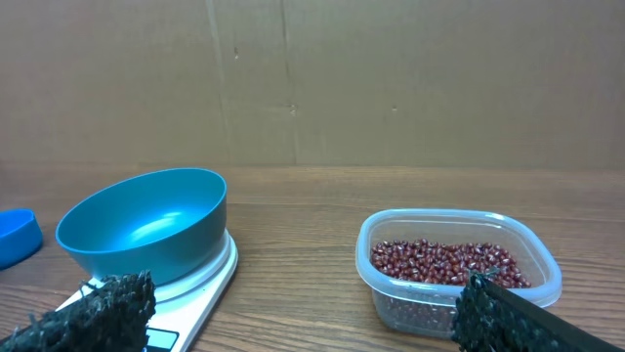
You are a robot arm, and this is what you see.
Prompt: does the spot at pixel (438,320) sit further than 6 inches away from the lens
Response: yes

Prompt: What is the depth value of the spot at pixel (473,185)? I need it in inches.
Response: About 20.4 inches.

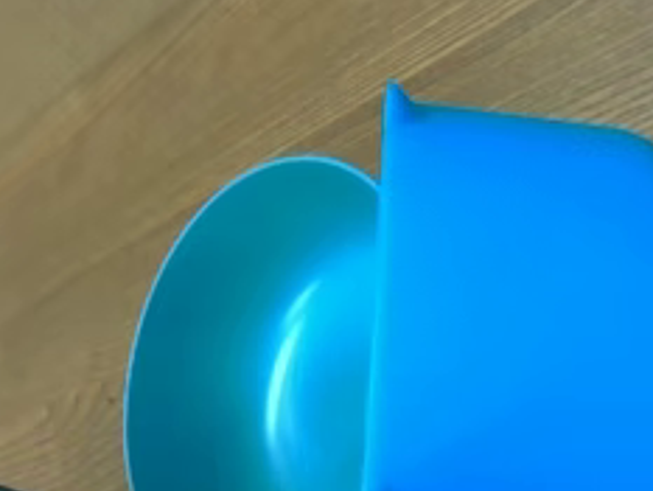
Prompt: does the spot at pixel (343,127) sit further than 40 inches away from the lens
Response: no

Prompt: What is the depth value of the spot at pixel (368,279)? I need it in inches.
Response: About 15.2 inches.

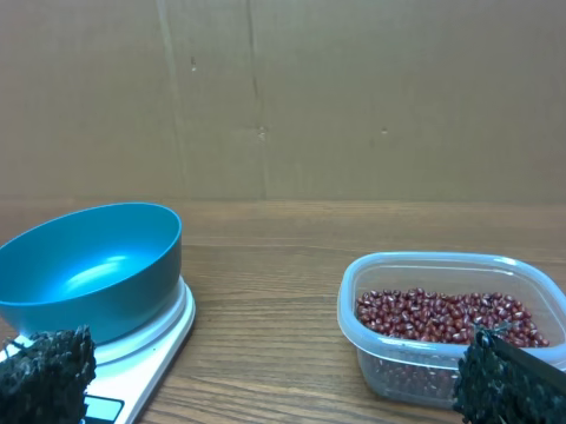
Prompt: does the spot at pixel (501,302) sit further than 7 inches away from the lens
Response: yes

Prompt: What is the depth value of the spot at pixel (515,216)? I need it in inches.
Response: About 20.8 inches.

